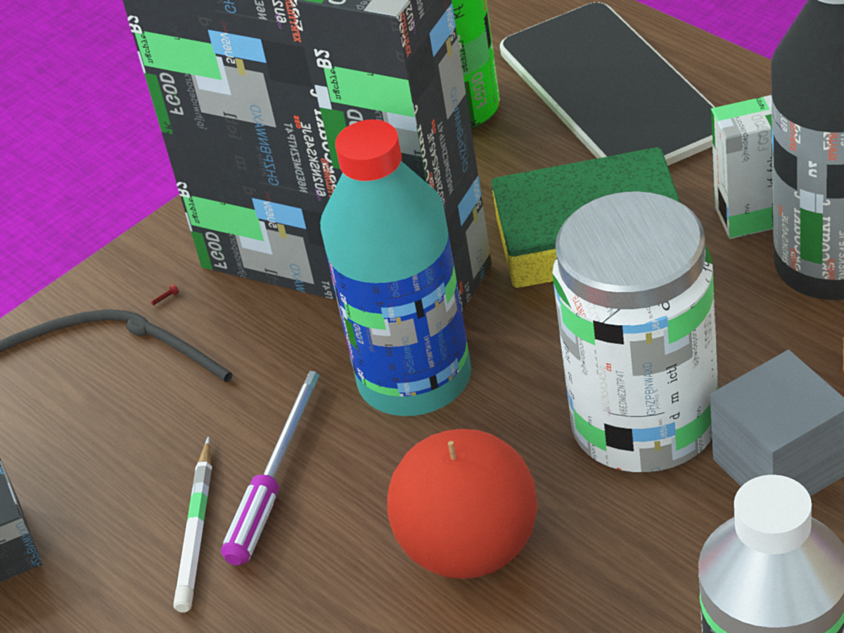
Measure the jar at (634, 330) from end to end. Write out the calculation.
Real size ≈ 13.9 cm
Endpoints: (629, 192), (641, 471)
Apparent size = √((641 − 629)² + (471 − 192)²) = 279 px
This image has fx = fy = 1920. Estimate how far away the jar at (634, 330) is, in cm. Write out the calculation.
Depth = focal length × real size ÷ apparent size = 1920 × 13.9 ÷ 279 = 95.7 cm
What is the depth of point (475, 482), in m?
0.880
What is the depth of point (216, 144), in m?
1.025
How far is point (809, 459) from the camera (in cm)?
90.8
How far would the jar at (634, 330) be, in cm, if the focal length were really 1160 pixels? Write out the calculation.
Depth = focal length × real size ÷ apparent size = 1160 × 13.9 ÷ 279 = 57.8 cm
